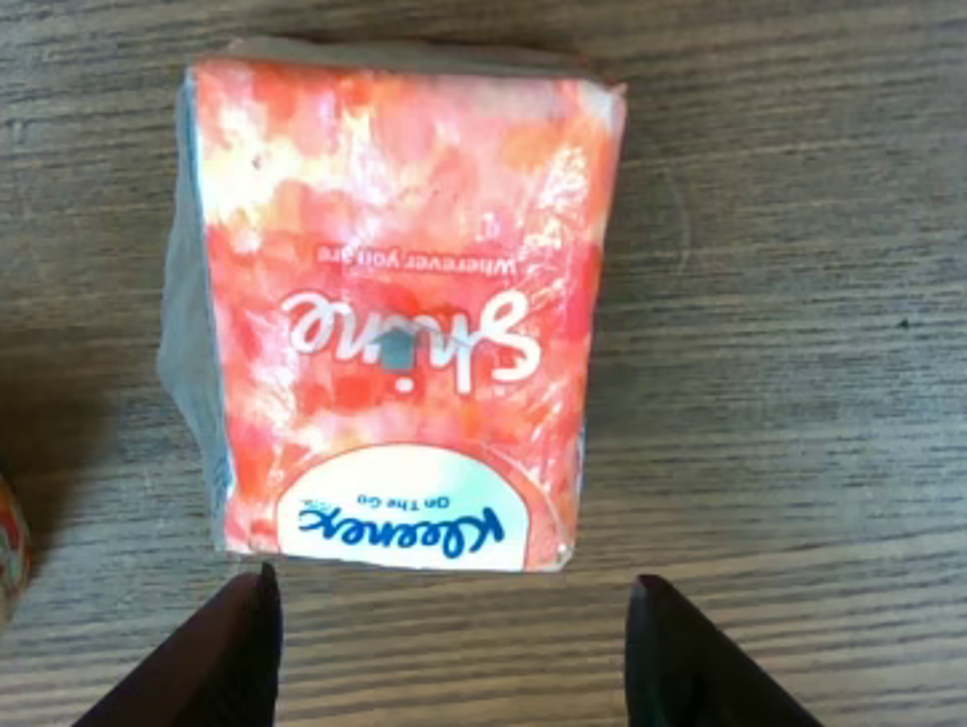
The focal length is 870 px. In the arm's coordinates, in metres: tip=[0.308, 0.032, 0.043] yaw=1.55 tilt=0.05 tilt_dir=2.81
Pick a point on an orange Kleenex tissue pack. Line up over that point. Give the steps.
Orange Kleenex tissue pack: at (396, 300)
Spot straight below the gripper: (448, 522)
Error right in the image ≈ -0.007 m
Error up in the image ≈ 0.030 m
Image right, in the arm's axes = (cos(yaw), sin(yaw)) = (cos(1.55), sin(1.55)) = (0.021, 1.000)
Image up, in the arm's axes = (-sin(yaw), cos(yaw)) = (-1.000, 0.021)
Move = error right × image right + error up × image up = -0.007 × (0.021, 1.000) + 0.030 × (-1.000, 0.021) = (-0.030, -0.006) m
Goal = tip + move = (0.308, 0.032) + (-0.030, -0.006) = (0.278, 0.026) m
Length of the move = √((-0.030)² + (-0.006)²) = 0.031 m
Already lined up (within 0.02 m)? 0.031 ≥ 0.02, so no
